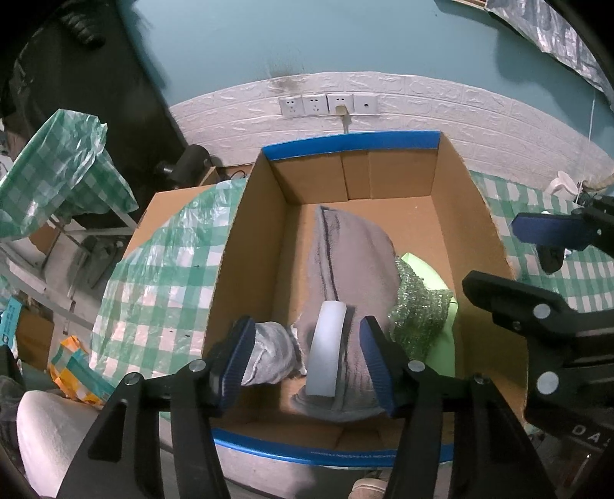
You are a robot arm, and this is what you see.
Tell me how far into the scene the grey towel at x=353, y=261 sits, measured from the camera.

approx. 0.205 m

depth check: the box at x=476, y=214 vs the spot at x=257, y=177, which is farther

the spot at x=257, y=177

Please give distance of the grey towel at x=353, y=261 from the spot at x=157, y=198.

approx. 0.443 m

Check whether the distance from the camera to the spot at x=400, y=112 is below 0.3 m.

no

